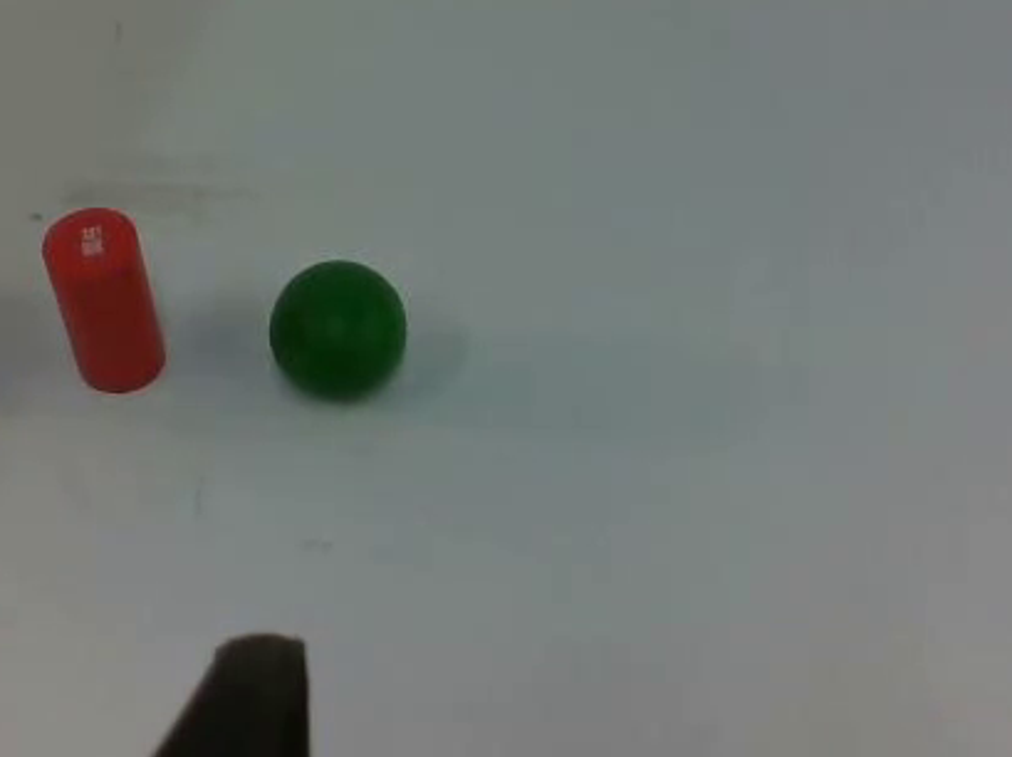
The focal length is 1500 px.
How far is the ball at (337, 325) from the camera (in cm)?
47.5
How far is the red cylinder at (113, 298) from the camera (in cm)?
46.2
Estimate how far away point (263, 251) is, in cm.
52.8
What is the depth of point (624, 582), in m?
0.437
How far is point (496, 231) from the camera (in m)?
0.531
